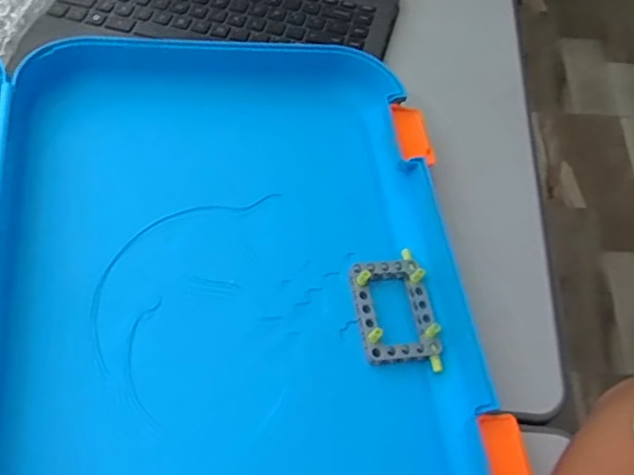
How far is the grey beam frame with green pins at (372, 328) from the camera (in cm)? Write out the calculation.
Opposite edges: (405, 248), (435, 372)
True size ≈ 8.6 cm
Size in the image = sqrt((435 - 405)^2 + (372 - 248)^2) = 128 px
Focal length ≈ 620 px
Distance = focal length * true size / size in the image = 620 * 8.6 / 128 = 41.7 cm
